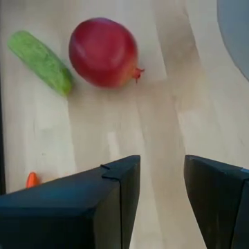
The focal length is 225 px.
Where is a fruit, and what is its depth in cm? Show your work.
Position in the image: (104, 52)
Endpoints: (93, 18), (113, 88)
Apparent span = √((113 - 93)² + (88 - 18)²) = 73 px
Actual span ≈ 8.1 cm
Depth = focal length × actual span / apparent span = 225 × 8.1 / 73 = 25.0 cm
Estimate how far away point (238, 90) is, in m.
0.28
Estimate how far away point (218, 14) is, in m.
0.31
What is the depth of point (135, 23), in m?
0.33
